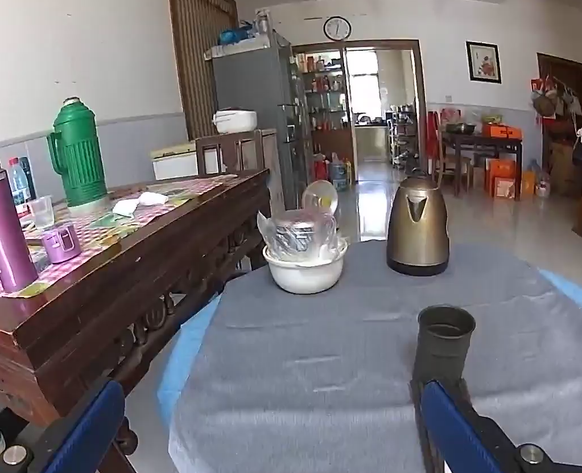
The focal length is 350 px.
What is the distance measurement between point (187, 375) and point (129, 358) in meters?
0.10

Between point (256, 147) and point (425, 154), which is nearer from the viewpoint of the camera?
point (256, 147)

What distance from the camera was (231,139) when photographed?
1787 mm

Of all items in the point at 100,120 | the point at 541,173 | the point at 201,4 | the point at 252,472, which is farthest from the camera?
the point at 541,173

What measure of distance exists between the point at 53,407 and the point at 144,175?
193.3 centimetres

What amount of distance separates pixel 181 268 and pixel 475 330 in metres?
0.56

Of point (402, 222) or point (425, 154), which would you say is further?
point (425, 154)

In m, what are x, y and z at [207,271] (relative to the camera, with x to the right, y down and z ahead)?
(-0.188, 0.077, 0.775)

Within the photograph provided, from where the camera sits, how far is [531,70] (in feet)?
11.85

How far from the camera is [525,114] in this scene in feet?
12.63

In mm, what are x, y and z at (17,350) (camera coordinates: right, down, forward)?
(-310, 119, 291)

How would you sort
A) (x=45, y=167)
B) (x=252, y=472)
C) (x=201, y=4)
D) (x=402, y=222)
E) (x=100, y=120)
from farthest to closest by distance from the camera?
(x=201, y=4)
(x=100, y=120)
(x=45, y=167)
(x=402, y=222)
(x=252, y=472)

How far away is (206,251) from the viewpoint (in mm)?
764

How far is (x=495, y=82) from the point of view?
12.586ft

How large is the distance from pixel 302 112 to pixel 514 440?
13.115ft

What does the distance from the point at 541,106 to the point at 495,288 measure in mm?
4726

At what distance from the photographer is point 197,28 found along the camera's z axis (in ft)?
8.87

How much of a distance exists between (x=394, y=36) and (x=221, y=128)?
120.16 inches

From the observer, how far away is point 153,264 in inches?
22.36

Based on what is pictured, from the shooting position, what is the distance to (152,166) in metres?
2.15

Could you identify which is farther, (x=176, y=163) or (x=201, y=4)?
(x=201, y=4)

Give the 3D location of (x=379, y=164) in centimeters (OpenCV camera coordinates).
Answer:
(129.1, -107.6, 495.7)

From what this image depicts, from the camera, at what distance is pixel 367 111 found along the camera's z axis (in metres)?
4.72
